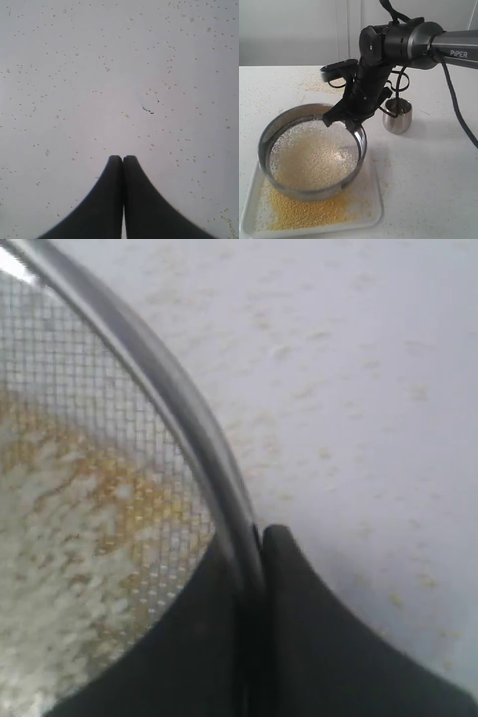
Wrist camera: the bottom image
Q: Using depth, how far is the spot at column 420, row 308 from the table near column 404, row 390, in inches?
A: 1.2 inches
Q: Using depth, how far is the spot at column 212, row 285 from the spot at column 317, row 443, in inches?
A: 2.8 inches
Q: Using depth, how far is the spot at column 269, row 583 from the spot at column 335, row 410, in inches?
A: 4.0 inches
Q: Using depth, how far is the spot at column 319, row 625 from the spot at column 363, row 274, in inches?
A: 5.6 inches
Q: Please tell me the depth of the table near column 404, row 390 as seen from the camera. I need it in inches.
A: 7.2 inches
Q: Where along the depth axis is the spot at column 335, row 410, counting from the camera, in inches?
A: 7.3 inches
